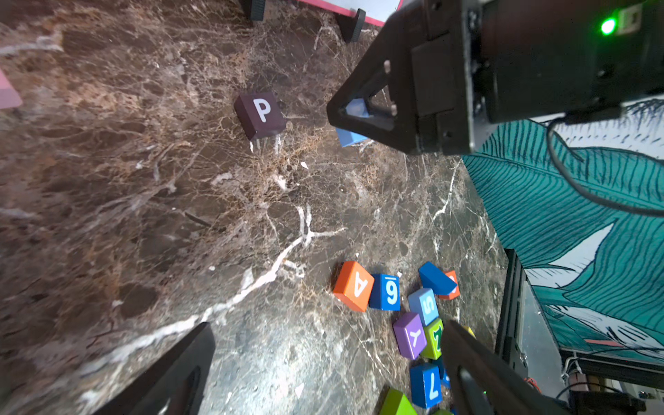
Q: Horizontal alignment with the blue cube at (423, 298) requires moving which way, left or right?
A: Right
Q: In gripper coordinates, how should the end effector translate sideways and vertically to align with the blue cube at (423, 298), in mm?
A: Right: 106 mm / down: 115 mm
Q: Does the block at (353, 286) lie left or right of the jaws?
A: Right
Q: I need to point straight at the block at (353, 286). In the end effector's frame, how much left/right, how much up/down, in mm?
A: Right: 24 mm / down: 61 mm
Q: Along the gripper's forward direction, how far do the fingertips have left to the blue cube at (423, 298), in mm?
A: Around 119 mm
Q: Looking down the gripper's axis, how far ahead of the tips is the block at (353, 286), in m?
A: Around 0.083 m
